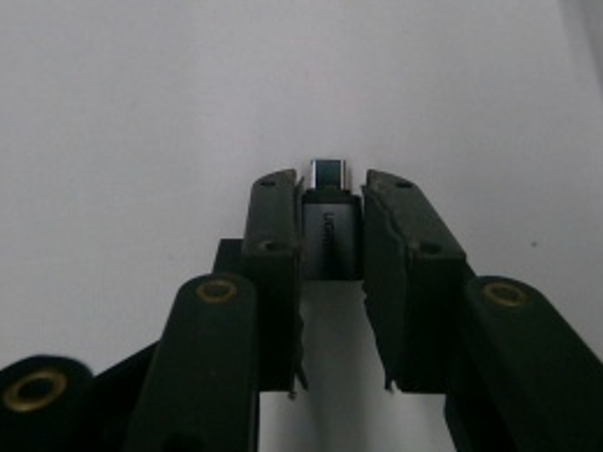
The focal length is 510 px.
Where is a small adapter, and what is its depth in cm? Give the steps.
Position in the image: (330, 202)
Edge pixels: (331, 161), (331, 279)
Span in pixels = 279 - 161 = 118 px
Actual span ≈ 2.1 cm
Distance = focal length * actual span / span in pixels = 510 * 2.1 / 118 = 9.1 cm
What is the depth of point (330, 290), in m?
0.107
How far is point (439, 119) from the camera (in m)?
0.119
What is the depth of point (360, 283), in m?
0.103
